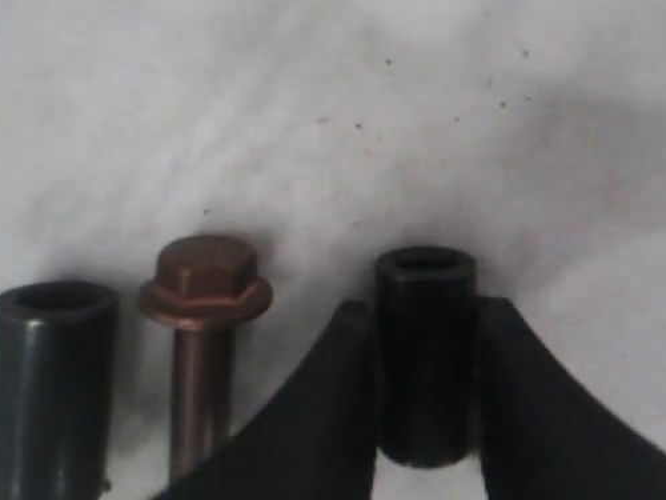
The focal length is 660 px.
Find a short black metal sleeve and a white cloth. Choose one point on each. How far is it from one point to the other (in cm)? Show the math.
Short black metal sleeve: pixel (424, 391), depth ≈ 10.9 cm
White cloth: pixel (524, 31), depth ≈ 13.6 cm
Difference across the image ≈ 6.8 cm
Depth difference = 13.6 − 10.9 = 2.7 cm
Distance = √(difference across the image² + depth difference²) = √(6.8² + 2.7²) = 7.3 cm
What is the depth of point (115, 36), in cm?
11.8
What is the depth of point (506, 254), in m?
0.140
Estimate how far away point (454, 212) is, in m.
0.137
